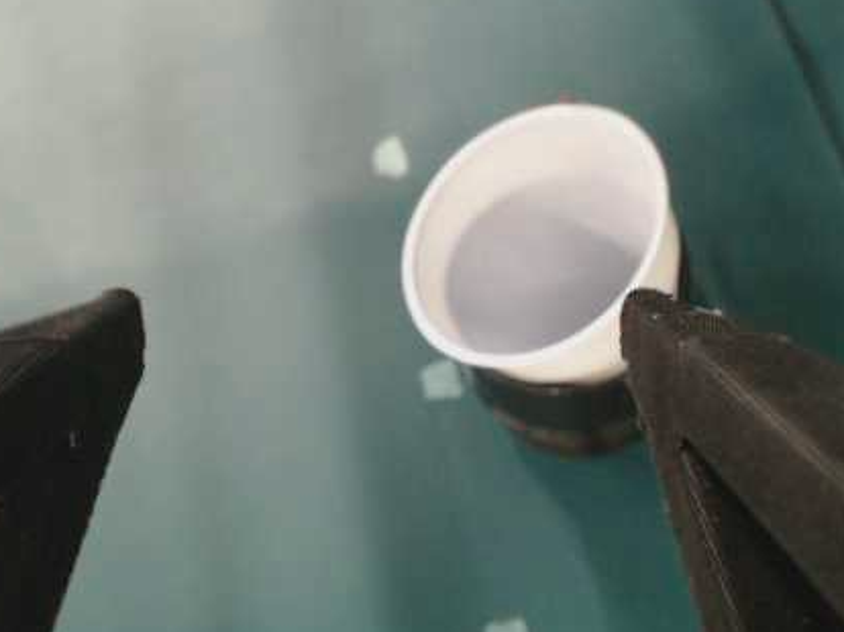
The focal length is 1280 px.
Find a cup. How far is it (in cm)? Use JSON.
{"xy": [543, 221], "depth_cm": 39.6}
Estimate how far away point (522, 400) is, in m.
0.391
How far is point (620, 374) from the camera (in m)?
0.379
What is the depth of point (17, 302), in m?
0.487
